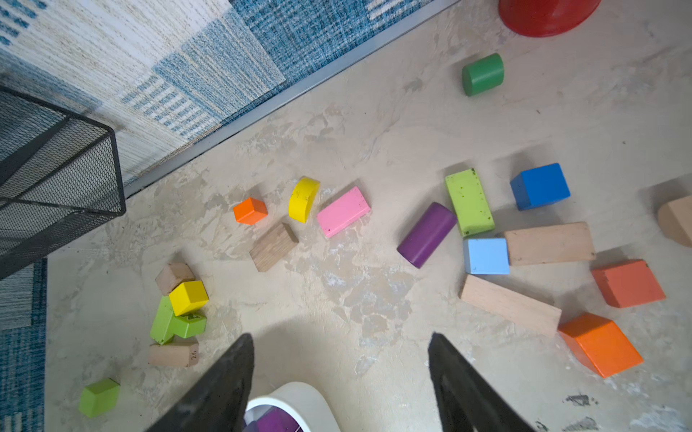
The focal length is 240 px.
Operator: How far is the red cup at [547, 15] displaced sideways from the gripper fingers, in mm?
Robot: 202 mm to the right
Operator: how far left-right is the storage bin at [300, 392] relative to the hand
Measure in mm.
Robot: 45 mm to the left
Operator: wrist cam: the red cup at [547, 15] above or below the jaws' center line, how far
Measure in mm.
Robot: 145 mm up
